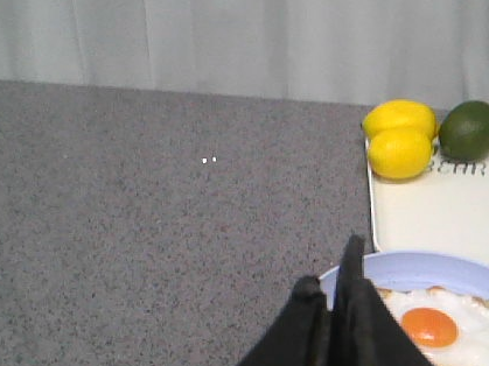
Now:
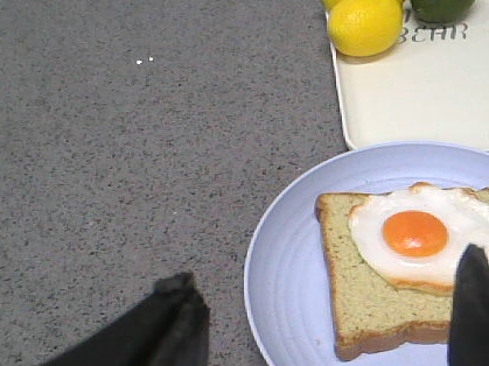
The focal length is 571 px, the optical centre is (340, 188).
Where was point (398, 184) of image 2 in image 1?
[417, 286]
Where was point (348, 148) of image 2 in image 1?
[375, 251]
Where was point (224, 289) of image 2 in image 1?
hidden
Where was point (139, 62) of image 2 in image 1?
[204, 160]
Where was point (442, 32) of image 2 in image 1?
[464, 167]
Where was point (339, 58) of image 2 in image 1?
[374, 178]
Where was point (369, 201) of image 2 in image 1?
[391, 295]
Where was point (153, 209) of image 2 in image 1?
[203, 281]
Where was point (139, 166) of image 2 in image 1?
[195, 244]
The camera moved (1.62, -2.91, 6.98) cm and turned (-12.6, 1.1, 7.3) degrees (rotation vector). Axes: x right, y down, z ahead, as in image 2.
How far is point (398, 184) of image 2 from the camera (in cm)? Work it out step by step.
In image 1: (417, 286)
Lens distortion: small
Corrected for the turn = (417, 286) rotated by (12.6, -1.1, -7.3) degrees = (409, 150)
Disparity in y = 150 − 184 = -34 px
Pixels from centre = 150 − 188 = -38 px
Depth = (focal length × move down − pixels from centre × move ahead) / disparity = (571 × (-2.91) − (-38) × 6.98) / (-34) = (-1661.61 − (-265.24)) / (-34) = -1396.37 / (-34) = 41.1 cm
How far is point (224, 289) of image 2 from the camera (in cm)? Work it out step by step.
In image 1: hidden, so can't triangulate
Estimated depth ≈ 37.3 cm
